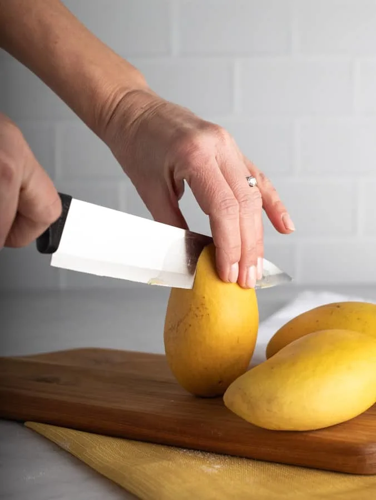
width across the mango seen at <210, 331>: 0.075 meters.
required jaw opening for the knife: 0.048 meters.
the mango seen at <210, 331> estimated length: 0.124 meters.
the mango seen at <210, 331> / the knife seen at <129, 246> distance: 0.096 meters.
